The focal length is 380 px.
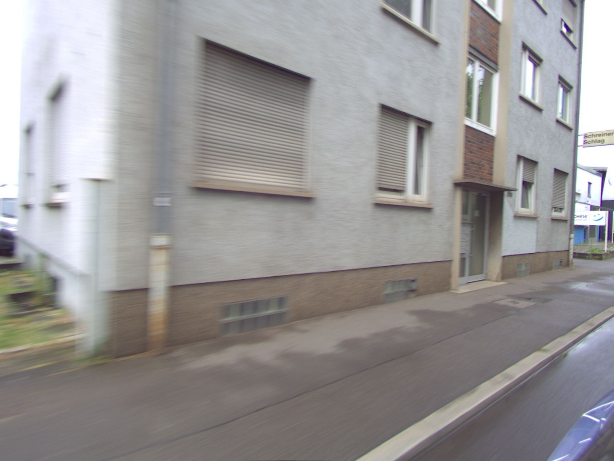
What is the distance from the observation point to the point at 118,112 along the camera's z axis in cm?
357

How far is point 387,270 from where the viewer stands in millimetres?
6643

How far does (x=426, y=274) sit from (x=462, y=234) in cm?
188

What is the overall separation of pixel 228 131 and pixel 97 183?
1.59m

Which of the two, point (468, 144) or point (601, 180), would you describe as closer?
point (468, 144)

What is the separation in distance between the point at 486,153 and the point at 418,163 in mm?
2893

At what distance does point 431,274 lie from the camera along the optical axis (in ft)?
25.0

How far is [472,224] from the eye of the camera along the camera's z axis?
9.75 metres

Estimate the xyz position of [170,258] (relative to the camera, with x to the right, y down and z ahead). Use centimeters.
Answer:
(-146, 28, 399)

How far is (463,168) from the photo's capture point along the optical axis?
8174mm

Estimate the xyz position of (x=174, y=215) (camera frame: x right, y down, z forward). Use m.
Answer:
(-1.42, -0.15, 4.02)

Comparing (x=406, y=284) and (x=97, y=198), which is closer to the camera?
(x=97, y=198)

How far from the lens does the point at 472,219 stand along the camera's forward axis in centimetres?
891

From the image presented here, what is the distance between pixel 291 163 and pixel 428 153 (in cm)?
357

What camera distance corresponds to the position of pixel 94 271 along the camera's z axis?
354 cm

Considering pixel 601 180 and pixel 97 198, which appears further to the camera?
pixel 601 180

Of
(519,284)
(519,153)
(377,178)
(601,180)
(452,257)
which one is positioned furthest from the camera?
(601,180)

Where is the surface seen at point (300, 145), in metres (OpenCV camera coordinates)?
(-0.09, -1.14, 5.28)

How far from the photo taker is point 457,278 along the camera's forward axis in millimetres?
8247

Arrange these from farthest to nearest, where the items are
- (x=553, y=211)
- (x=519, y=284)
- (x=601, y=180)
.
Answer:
(x=601, y=180), (x=553, y=211), (x=519, y=284)

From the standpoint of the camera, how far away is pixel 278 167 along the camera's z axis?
5.05 meters

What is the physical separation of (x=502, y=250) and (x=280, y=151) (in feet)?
23.6

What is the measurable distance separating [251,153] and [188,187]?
0.98 m
